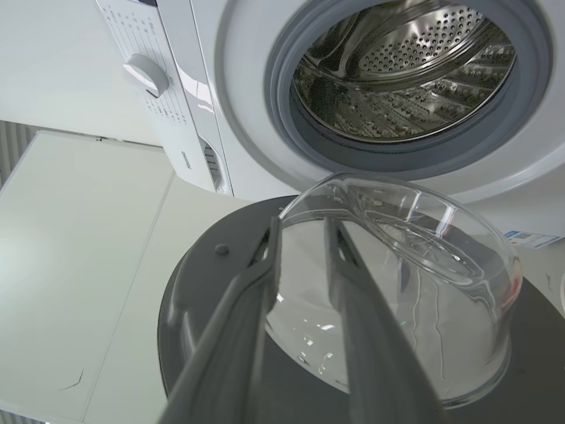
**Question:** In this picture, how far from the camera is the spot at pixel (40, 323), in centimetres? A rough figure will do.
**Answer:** about 105 cm

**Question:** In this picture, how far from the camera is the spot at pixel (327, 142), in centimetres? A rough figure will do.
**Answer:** about 51 cm

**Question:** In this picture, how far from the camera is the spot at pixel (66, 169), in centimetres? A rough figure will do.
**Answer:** about 133 cm

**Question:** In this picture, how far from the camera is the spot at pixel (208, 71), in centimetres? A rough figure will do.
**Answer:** about 36 cm

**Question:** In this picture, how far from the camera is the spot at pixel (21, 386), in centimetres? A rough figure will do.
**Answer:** about 97 cm

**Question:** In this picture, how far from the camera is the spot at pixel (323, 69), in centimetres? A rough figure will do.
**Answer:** about 70 cm

